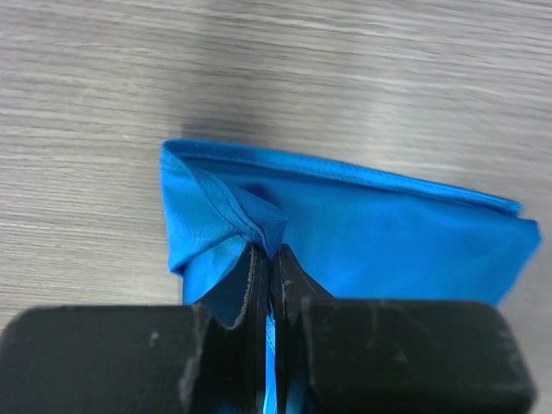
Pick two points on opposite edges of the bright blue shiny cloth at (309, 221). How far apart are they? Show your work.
Actual span ≈ 18.2 cm
Endpoints: (166, 221), (532, 221)
Span in pixels = 532 - 166 = 366 px
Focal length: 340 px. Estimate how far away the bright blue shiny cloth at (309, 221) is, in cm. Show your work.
Depth = focal length · actual span / span in pixels = 340 · 18.2 / 366 = 16.9 cm
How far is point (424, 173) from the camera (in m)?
0.160
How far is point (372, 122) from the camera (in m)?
0.148
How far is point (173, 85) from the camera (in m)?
0.139
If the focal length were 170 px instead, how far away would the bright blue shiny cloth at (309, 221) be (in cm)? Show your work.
Depth = focal length · actual span / span in pixels = 170 · 18.2 / 366 = 8.5 cm
